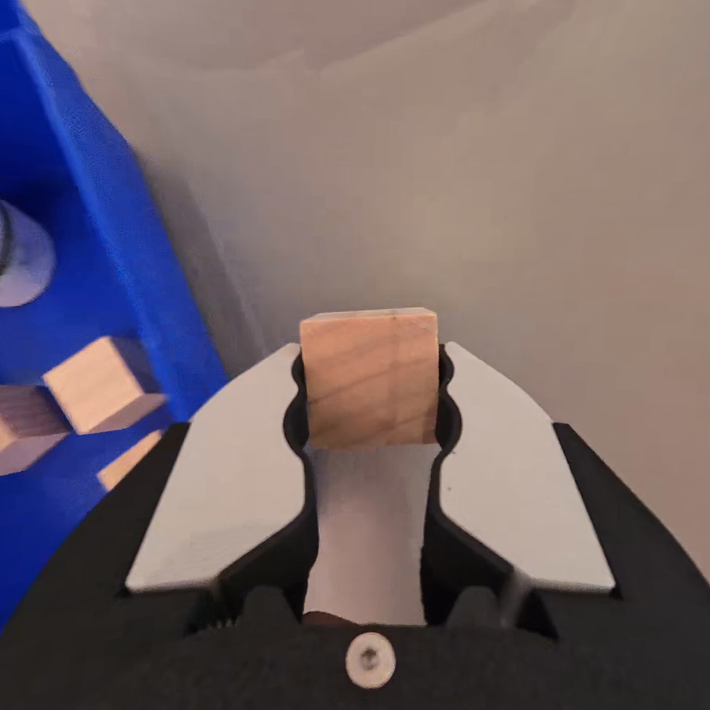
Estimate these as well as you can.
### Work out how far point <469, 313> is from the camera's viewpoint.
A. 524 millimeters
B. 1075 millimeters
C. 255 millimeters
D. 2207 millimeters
C.

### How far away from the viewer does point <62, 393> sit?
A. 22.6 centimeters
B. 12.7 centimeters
A.

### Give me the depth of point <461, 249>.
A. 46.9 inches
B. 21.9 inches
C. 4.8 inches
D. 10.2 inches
D.

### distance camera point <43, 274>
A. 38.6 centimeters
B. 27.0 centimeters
B.

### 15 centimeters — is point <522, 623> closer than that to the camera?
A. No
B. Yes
B.

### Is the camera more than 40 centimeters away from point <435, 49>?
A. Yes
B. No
B.

